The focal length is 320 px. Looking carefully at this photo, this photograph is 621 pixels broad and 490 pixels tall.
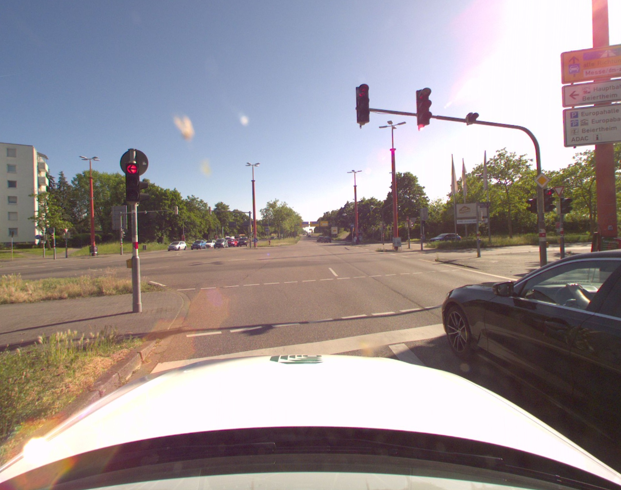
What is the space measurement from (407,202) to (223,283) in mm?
57284

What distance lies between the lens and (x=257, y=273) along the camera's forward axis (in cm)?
1337

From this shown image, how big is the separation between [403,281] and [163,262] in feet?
53.7

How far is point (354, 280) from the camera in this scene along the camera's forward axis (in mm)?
11145

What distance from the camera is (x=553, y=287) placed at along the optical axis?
10.3ft

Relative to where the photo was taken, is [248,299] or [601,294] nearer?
[601,294]

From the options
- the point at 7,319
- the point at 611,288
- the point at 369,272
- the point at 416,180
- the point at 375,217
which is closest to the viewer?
the point at 611,288

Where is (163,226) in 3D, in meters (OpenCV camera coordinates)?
(-31.97, -3.88, 66.60)

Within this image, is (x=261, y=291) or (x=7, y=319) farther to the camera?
(x=261, y=291)

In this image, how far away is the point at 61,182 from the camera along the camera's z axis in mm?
75716

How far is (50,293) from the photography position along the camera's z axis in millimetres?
8582

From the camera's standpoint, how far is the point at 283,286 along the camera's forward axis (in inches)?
393

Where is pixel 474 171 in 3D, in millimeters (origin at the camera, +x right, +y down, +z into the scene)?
(19381, -8659, 38709)

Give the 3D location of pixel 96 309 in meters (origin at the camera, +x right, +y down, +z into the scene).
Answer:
(-4.80, 1.44, 6.85)

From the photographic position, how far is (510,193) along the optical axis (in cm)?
3830

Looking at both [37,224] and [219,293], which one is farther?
[37,224]

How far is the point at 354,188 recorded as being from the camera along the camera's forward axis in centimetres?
5517

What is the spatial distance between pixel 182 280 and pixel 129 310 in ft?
16.6

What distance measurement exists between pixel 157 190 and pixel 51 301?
61.1 metres

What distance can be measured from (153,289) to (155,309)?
2.99 meters

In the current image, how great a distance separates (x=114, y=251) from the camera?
5026 cm

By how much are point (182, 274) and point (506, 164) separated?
38.7m

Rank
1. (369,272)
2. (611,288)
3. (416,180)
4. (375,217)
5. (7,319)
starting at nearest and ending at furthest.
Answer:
(611,288)
(7,319)
(369,272)
(416,180)
(375,217)
